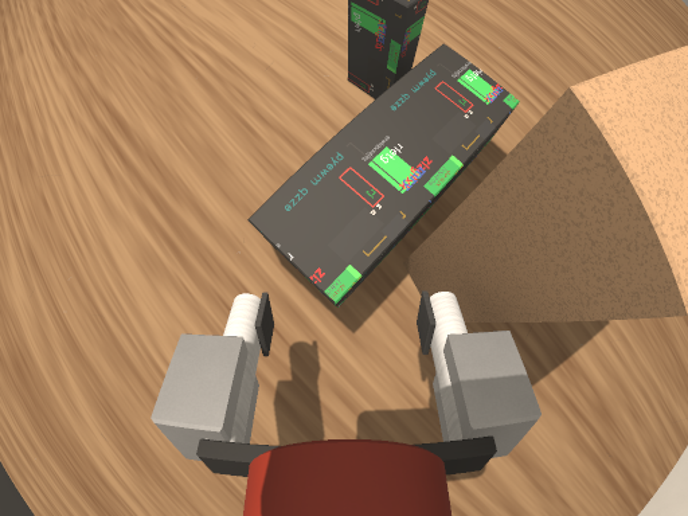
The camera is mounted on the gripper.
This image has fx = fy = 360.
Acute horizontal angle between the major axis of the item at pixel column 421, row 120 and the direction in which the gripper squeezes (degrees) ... 46
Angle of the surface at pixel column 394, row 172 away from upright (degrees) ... 90
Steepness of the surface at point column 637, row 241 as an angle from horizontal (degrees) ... 90
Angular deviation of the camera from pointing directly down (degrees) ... 10
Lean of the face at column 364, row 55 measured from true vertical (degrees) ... 0
